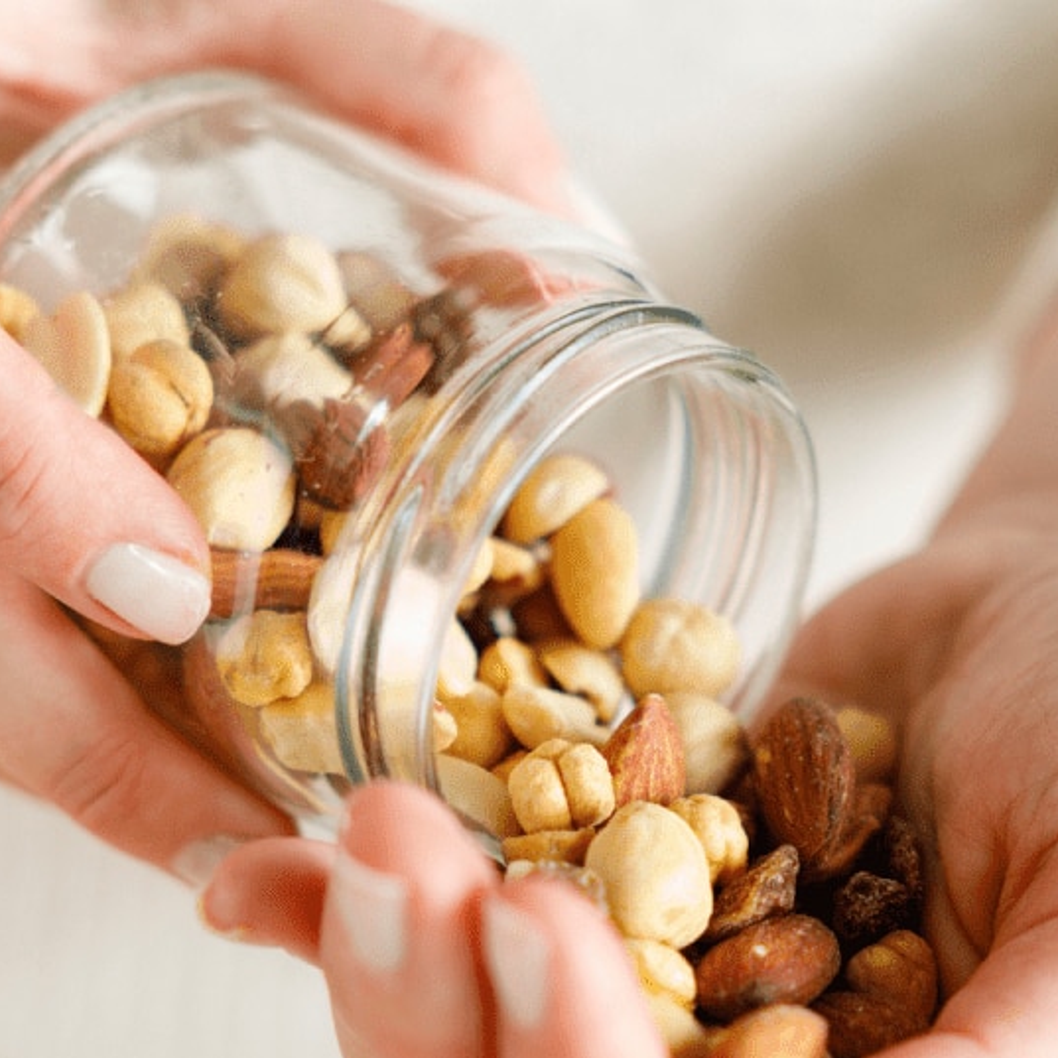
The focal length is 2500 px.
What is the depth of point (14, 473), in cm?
27.0
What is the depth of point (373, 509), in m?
0.29
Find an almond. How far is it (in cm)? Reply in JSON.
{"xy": [806, 783], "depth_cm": 30.9}
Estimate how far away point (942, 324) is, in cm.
43.6
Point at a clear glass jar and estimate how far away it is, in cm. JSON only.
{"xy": [395, 430], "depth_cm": 28.8}
